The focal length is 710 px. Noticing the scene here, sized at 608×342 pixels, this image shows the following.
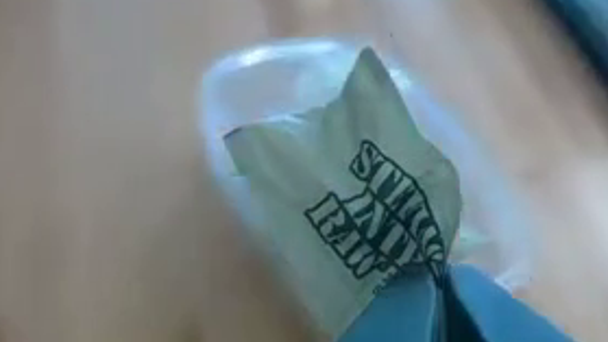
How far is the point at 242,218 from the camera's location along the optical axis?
1.003 ft

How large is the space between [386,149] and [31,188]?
0.720 ft

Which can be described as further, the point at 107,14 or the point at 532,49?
the point at 532,49

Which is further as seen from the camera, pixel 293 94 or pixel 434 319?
pixel 293 94

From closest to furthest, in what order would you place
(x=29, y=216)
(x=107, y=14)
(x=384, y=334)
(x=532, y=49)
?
(x=384, y=334), (x=29, y=216), (x=107, y=14), (x=532, y=49)

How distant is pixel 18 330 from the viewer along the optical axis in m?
0.253

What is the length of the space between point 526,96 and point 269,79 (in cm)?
18.3

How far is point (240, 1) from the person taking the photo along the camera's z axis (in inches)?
16.36

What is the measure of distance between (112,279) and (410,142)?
0.190m

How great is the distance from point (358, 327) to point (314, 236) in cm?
3.2

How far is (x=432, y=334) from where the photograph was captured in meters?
0.080

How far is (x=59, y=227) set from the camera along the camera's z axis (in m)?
0.285

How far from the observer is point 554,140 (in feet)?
1.283

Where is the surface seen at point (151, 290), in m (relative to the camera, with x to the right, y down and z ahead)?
(-0.056, 0.045, 0.274)

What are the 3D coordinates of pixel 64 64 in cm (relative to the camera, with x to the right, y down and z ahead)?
(-11.1, -5.0, 34.9)

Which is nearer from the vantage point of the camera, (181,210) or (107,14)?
(181,210)

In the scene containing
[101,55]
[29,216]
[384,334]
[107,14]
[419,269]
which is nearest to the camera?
[384,334]

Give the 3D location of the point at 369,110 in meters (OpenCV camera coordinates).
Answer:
(0.011, -0.010, 0.114)

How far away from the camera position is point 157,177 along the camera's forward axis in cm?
31.2

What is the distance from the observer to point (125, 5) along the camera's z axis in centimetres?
39.1

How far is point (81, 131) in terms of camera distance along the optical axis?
0.322 meters

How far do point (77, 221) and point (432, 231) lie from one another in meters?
0.211

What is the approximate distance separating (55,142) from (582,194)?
10.19 inches
